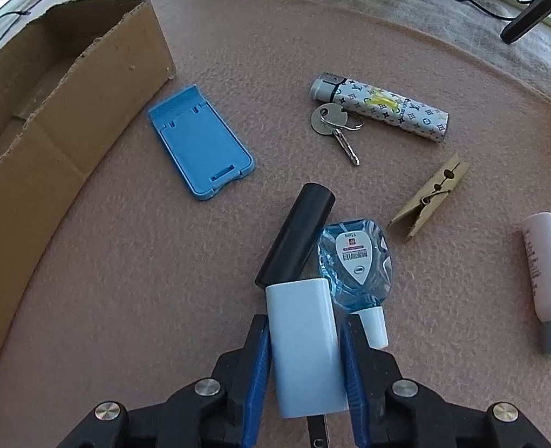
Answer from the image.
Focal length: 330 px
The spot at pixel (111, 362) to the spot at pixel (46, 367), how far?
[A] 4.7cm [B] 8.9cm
[A]
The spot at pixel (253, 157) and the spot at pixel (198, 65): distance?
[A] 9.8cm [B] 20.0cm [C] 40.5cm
[A]
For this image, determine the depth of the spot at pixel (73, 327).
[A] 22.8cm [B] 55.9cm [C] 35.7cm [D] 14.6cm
[D]
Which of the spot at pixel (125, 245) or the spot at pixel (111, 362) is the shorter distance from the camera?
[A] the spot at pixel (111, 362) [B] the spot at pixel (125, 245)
[A]
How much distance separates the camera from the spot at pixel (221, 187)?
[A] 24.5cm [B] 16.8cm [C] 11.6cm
[B]
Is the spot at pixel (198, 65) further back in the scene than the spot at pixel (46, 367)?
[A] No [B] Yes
[B]
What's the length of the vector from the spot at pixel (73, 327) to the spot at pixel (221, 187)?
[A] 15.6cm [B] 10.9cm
[B]
